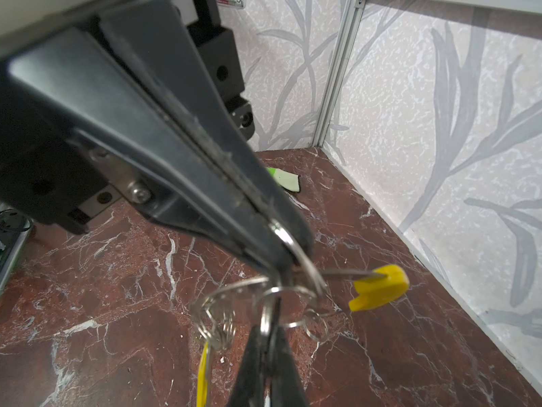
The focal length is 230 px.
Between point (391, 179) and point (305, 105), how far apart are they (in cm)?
33.7

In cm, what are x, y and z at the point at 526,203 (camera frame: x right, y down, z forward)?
(38.5, 0.0, 35.7)

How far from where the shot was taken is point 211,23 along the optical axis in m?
0.097

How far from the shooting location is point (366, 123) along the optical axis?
2.036ft

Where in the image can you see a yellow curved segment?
(380, 287)

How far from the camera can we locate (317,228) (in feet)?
1.643

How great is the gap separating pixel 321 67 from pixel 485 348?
68.2 cm

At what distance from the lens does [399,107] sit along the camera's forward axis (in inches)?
20.81

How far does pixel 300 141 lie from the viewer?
80.7 cm

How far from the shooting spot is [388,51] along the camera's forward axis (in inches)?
21.11

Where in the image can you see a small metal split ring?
(279,290)

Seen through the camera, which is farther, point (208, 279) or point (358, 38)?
point (358, 38)

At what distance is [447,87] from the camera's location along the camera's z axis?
43.5 cm

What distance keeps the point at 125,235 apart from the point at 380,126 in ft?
2.024

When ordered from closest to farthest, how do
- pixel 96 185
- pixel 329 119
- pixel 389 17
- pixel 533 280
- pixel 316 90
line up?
pixel 96 185 → pixel 533 280 → pixel 389 17 → pixel 316 90 → pixel 329 119

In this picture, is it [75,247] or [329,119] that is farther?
[329,119]

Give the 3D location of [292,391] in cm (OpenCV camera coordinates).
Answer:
(0.6, 4.7, 6.1)

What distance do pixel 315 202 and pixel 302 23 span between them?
16.76 inches

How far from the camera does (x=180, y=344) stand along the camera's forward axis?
0.308 metres
